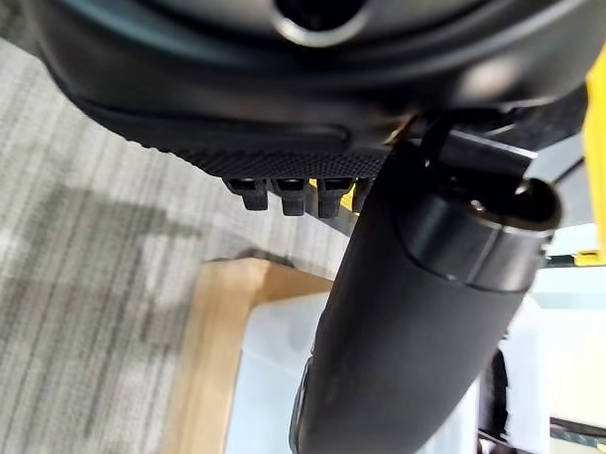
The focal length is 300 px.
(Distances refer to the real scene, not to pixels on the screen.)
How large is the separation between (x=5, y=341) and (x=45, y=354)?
0.159 ft

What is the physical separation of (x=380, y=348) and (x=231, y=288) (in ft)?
1.470

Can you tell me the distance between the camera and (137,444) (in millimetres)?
473

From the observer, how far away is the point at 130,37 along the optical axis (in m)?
0.047

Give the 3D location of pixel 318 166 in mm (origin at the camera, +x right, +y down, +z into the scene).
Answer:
(5, -18, 87)

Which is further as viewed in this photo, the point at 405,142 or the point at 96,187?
the point at 96,187

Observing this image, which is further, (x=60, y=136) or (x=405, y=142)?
(x=60, y=136)

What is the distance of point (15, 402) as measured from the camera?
393 millimetres

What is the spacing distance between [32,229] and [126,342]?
0.213 metres

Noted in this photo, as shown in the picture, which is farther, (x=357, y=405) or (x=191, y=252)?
(x=191, y=252)

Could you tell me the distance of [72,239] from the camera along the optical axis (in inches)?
18.37

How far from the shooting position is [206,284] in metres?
0.546

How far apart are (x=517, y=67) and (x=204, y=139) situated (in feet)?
0.188

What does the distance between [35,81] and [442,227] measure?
2.091 ft

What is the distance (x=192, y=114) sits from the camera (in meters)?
0.061

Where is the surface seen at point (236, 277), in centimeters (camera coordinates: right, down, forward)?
(-10.8, 8.2, 49.0)

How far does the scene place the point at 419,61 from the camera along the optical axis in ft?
0.145

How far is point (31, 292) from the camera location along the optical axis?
1.395 ft

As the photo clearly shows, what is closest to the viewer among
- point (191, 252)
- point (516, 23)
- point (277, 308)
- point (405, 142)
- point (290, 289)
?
point (516, 23)

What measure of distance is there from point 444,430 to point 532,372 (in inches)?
16.16

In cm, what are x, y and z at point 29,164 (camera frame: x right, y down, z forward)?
(-39.5, -9.0, 45.0)

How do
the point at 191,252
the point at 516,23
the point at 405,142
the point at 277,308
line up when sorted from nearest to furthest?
the point at 516,23 < the point at 405,142 < the point at 277,308 < the point at 191,252

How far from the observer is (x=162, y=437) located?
1.632 feet
